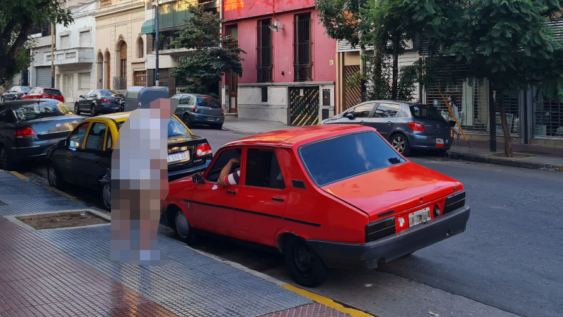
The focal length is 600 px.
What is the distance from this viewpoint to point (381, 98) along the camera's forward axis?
2140cm

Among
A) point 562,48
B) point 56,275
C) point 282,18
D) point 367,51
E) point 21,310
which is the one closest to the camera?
point 21,310

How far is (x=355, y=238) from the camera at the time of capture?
5.34 metres

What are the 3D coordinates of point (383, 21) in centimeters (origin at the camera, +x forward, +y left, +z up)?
(1715, -293, 395)

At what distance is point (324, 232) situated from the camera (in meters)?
5.58

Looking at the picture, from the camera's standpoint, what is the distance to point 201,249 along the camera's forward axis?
7.69 metres

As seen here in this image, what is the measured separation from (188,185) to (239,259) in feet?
3.79

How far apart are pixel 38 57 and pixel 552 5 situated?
54.0m

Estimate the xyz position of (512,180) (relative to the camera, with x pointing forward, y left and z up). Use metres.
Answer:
(12.15, -4.73, -0.46)

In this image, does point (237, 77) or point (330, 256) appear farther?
point (237, 77)

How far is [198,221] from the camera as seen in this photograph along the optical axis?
290 inches

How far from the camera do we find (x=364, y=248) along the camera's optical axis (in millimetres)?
5287

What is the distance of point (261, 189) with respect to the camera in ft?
21.0

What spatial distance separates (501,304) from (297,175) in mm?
2257

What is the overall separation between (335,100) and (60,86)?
37.3 m

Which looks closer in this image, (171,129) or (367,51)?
(171,129)

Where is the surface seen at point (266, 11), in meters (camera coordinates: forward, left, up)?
(31.60, 0.80, 7.81)

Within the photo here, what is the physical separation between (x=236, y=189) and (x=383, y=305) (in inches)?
84.7

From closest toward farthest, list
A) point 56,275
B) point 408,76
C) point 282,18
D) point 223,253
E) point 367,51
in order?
point 56,275
point 223,253
point 408,76
point 367,51
point 282,18

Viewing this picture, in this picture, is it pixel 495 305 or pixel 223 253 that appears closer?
pixel 495 305

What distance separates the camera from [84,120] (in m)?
10.6

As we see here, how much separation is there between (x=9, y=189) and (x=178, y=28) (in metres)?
27.3

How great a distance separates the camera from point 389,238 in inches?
215
